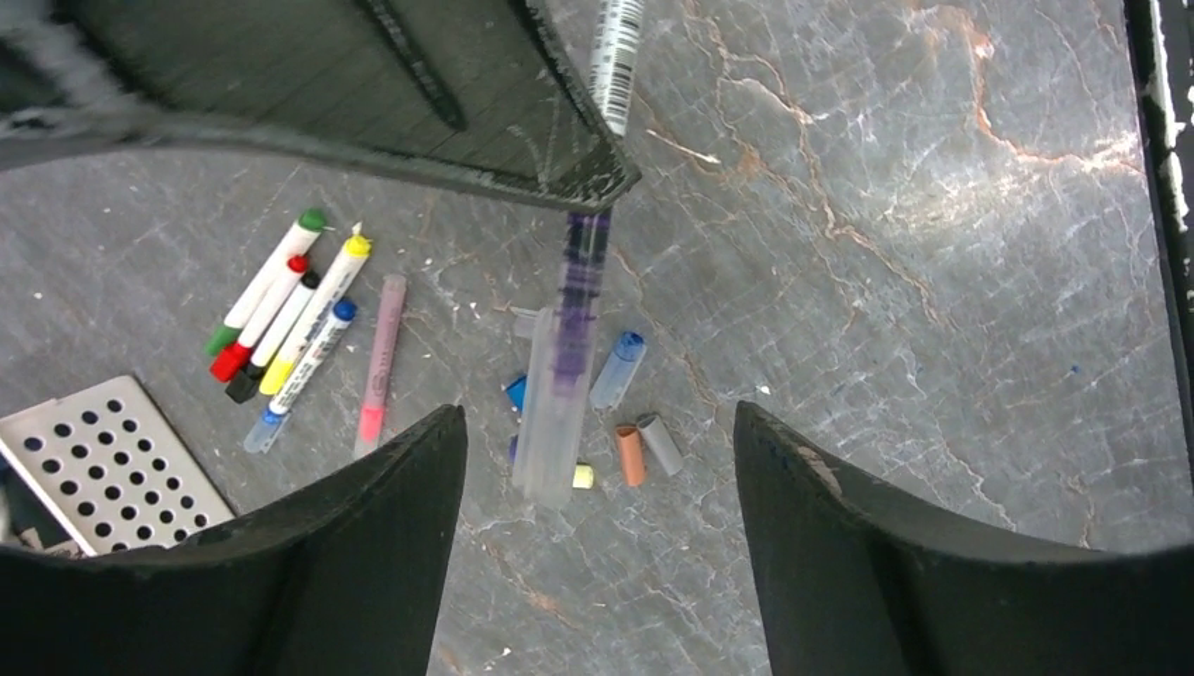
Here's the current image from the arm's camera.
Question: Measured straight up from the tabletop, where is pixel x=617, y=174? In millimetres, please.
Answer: About 150mm.

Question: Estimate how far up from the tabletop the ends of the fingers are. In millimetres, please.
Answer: About 146mm.

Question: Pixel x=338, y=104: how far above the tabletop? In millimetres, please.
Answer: About 186mm.

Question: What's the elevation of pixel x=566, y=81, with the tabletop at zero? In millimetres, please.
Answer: About 157mm.

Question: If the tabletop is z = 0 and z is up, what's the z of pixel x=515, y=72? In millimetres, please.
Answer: About 164mm.

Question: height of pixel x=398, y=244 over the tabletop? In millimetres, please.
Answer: About 0mm.

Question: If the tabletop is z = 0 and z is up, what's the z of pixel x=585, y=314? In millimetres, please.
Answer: About 153mm.

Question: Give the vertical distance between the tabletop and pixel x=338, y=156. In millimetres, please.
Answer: About 188mm.

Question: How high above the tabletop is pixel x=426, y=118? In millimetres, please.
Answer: About 176mm.

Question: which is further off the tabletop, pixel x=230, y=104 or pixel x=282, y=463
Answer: Pixel x=230, y=104.

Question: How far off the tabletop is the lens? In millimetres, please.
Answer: About 274mm.

